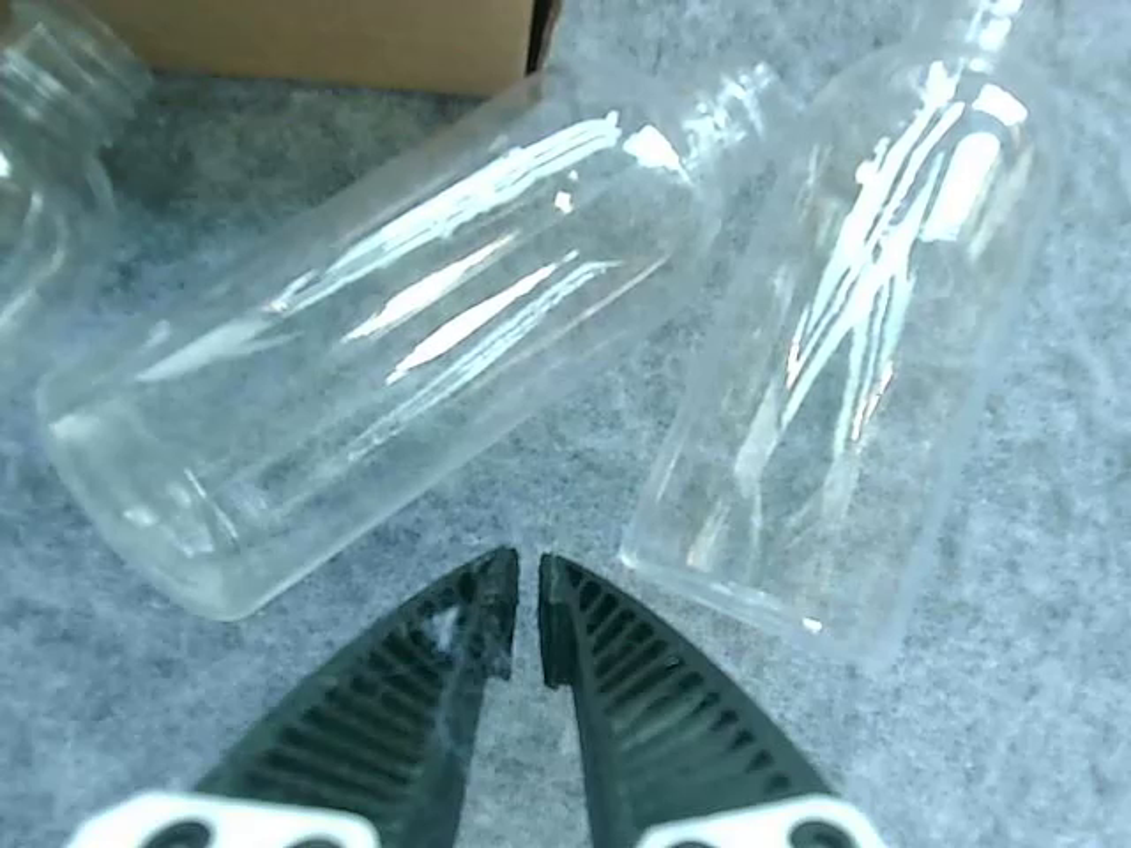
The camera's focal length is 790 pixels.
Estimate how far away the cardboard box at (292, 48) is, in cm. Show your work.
Actual span: about 6.7 cm
Edges: (133, 48), (546, 48)
Span in pixels = 546 - 133 = 413 px
Depth = focal length * actual span / span in pixels = 790 * 6.7 / 413 = 12.8 cm
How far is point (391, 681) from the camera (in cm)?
9.6
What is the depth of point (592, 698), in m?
0.094
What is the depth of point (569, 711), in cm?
13.2
